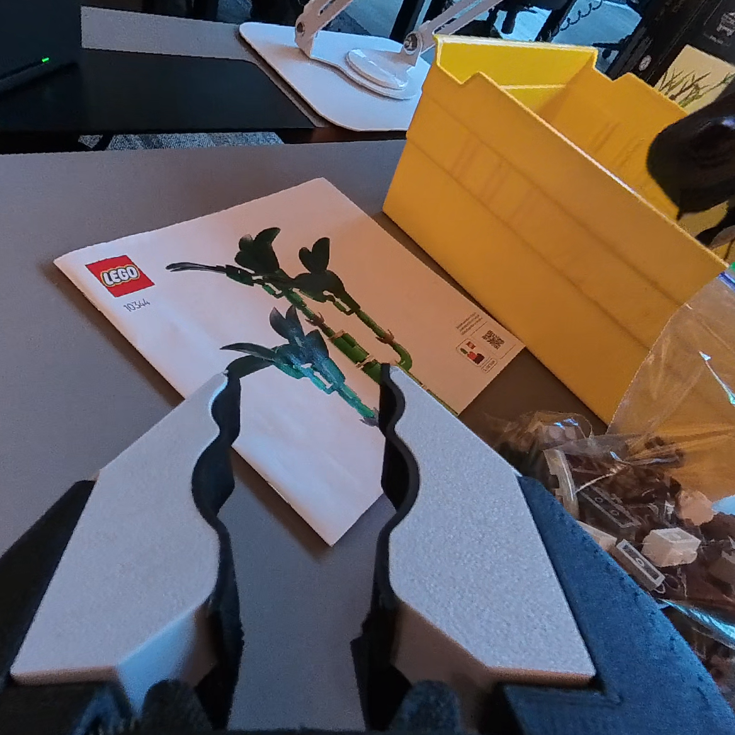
I'm trying to figure out if the booklet @ <297, 357> or the surface at <421, 143> is closer to the camera. Which? the booklet @ <297, 357>
Which is closer to the camera if you compare the surface at <447, 680> and the surface at <725, 606>? the surface at <447, 680>
Report the point-to-point distance between the surface at <72, 567> and the booklet @ <297, 357>. approx. 18.0 centimetres
